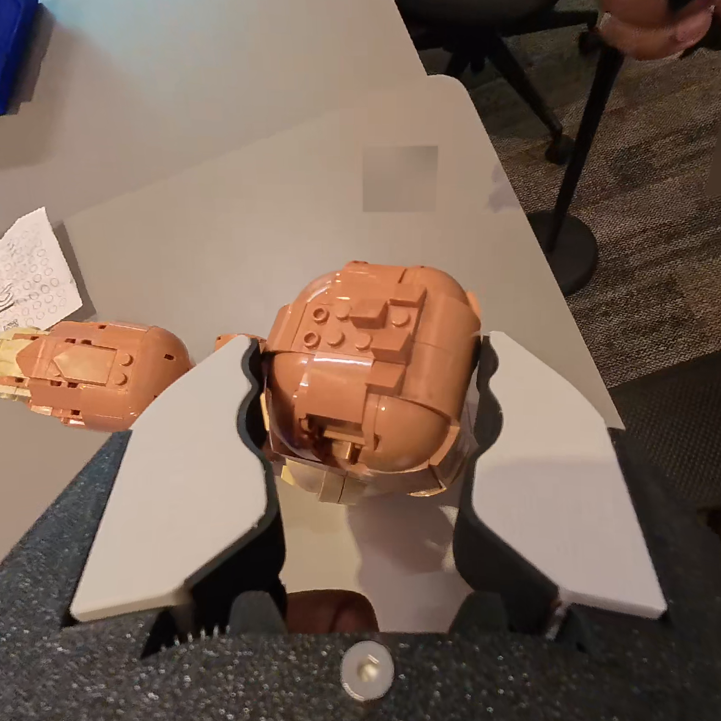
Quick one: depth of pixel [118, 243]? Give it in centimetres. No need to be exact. 33 cm
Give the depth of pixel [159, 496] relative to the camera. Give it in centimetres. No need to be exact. 8 cm
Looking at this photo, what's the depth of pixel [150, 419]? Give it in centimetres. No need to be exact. 9 cm
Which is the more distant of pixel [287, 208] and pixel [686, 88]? pixel [686, 88]
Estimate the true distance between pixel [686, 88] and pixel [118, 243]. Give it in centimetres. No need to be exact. 151 cm
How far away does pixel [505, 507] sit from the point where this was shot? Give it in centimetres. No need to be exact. 7 cm
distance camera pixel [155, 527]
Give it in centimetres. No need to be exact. 7 cm
